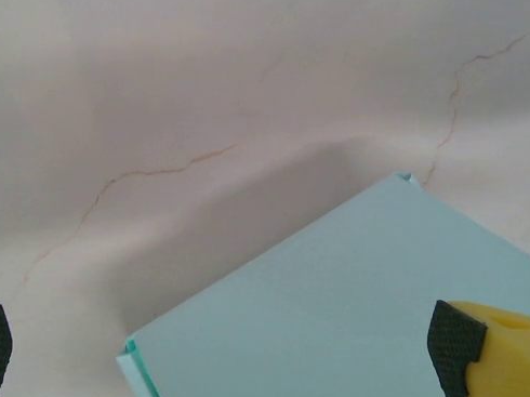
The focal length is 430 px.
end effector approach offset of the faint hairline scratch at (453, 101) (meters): 0.196
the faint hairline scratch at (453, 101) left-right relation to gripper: right
